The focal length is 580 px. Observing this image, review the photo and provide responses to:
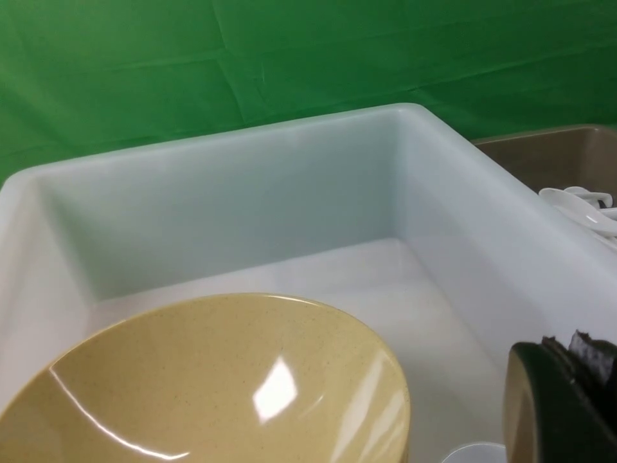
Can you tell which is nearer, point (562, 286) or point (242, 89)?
point (562, 286)

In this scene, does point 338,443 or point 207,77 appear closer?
point 338,443

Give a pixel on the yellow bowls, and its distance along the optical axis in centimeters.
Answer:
[215,379], 40.8 centimeters

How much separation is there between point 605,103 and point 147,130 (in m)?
0.507

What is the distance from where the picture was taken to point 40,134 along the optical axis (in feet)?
1.983

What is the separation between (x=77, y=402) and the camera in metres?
0.368

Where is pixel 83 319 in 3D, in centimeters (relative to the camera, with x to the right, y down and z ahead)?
(-21.8, 8.6, 57.9)

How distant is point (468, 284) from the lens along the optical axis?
498 millimetres

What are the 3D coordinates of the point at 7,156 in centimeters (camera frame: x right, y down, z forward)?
(-30.5, -7.6, 61.1)

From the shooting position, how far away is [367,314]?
1.803ft

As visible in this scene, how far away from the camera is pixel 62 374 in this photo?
36.8 cm

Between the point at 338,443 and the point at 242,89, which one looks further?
the point at 242,89

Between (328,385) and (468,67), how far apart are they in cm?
39.3

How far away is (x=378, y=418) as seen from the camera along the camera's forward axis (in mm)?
330

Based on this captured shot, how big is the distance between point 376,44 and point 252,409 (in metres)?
0.383

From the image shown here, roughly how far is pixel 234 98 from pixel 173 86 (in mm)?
60

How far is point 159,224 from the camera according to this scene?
1.957 ft

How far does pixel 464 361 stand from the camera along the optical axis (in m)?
0.484
